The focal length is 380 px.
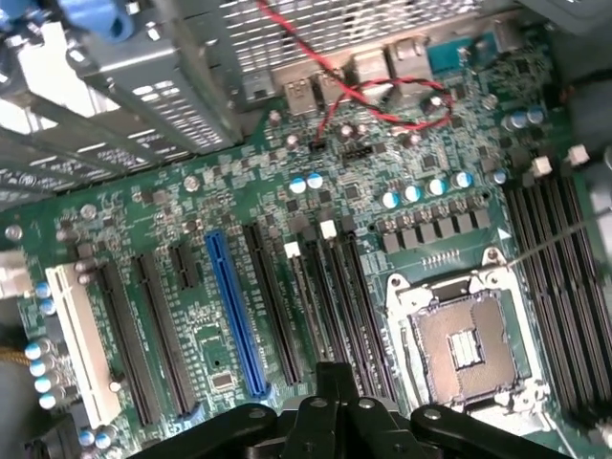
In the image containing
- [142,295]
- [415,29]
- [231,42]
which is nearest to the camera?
[231,42]

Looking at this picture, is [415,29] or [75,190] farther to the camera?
[75,190]

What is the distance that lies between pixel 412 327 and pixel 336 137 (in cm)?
11.3

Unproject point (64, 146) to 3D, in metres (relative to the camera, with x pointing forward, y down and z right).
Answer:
(0.143, -0.033, -0.092)

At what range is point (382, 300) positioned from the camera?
209mm

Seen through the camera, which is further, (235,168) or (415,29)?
(235,168)

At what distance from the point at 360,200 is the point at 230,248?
76 millimetres

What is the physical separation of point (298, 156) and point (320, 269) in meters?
0.06

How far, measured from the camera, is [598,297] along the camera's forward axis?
20.8 cm

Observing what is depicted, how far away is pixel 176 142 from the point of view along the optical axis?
0.17 meters

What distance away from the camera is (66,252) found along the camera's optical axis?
0.669 feet

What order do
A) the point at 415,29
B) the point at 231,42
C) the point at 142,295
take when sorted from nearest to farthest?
the point at 231,42 < the point at 415,29 < the point at 142,295

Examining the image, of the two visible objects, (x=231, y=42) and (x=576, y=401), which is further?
(x=576, y=401)

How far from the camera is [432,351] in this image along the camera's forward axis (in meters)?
0.21

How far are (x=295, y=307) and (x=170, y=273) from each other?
0.235 ft

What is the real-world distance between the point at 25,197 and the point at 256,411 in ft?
0.57

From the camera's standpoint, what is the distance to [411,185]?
0.21 m

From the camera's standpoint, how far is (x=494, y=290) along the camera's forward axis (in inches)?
8.13

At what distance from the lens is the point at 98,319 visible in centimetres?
20.6

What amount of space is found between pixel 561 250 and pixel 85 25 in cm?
23.4

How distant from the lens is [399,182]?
208 millimetres

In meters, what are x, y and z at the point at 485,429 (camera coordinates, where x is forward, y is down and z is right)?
(0.092, 0.048, 0.044)

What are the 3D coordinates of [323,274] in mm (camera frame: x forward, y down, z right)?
(204, 22, 10)
